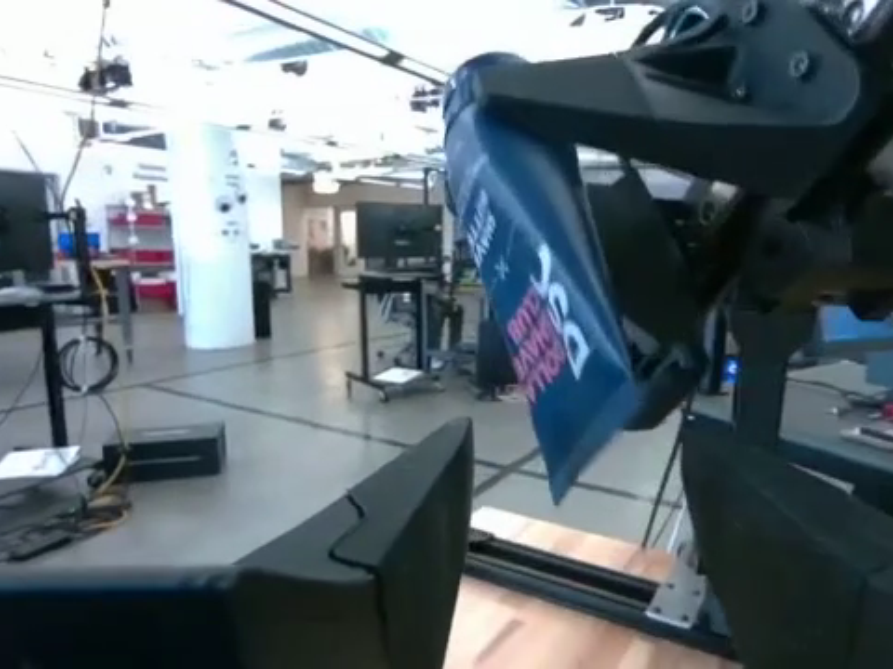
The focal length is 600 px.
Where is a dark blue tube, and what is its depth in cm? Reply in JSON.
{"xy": [516, 192], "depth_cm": 12.5}
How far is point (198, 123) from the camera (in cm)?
489.4
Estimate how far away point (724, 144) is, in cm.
12.7
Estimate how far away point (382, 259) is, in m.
4.301
